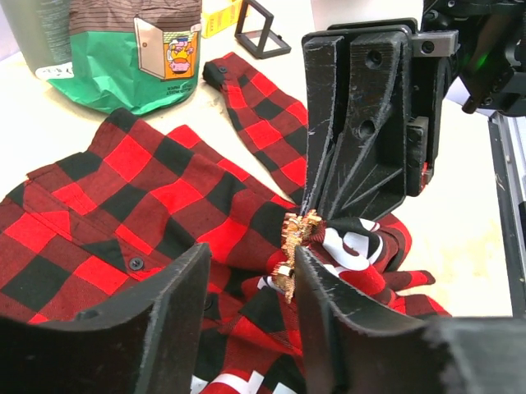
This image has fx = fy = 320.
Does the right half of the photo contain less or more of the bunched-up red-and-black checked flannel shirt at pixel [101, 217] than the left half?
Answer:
less
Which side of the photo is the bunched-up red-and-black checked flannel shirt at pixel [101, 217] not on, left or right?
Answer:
right
